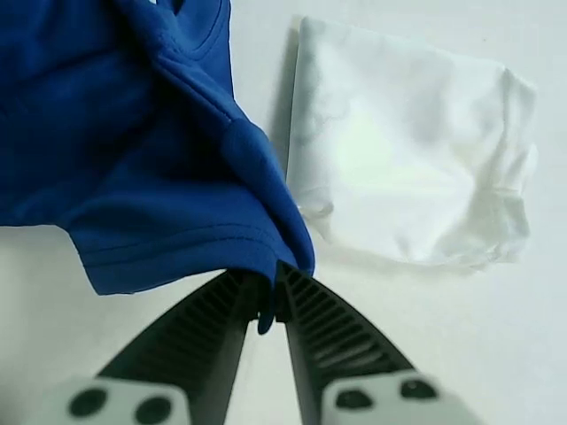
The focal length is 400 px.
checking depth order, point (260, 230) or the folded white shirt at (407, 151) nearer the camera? point (260, 230)
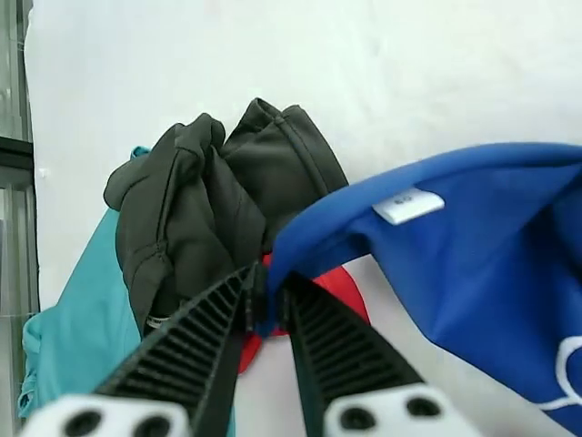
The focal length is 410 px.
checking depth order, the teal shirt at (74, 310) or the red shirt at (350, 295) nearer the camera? the red shirt
